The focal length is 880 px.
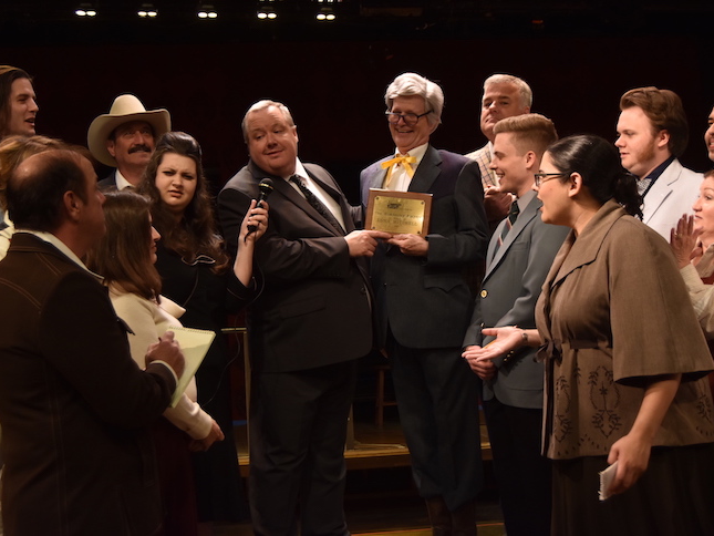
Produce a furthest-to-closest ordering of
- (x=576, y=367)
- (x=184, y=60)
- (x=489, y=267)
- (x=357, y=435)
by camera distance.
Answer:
(x=184, y=60) > (x=357, y=435) > (x=489, y=267) > (x=576, y=367)

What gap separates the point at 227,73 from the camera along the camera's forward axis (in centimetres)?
728

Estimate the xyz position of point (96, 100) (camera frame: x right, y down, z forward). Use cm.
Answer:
(-210, -136, 704)

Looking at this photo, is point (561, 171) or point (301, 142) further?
point (301, 142)

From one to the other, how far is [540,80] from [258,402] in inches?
207

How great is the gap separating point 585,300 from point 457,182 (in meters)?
1.37

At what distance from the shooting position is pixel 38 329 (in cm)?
183

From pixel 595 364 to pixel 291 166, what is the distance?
5.33 feet

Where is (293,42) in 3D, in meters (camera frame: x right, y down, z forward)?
(-0.53, -1.90, 7.39)

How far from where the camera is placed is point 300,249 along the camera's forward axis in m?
3.23

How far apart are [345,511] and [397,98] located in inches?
97.0

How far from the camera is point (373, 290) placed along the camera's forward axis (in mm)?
3625

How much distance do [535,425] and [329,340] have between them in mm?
808

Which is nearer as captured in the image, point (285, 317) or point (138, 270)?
point (138, 270)

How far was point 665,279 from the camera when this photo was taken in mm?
2139

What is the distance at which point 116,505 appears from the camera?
194 cm

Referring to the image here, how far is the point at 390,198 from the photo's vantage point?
11.2 feet

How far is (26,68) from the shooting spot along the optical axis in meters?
6.84

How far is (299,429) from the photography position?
128 inches

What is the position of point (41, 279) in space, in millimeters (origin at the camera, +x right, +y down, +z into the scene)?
(-676, 25, 1865)

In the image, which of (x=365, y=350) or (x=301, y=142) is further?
(x=301, y=142)

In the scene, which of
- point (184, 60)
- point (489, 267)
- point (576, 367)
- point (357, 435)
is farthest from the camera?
point (184, 60)

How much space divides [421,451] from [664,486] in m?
1.40
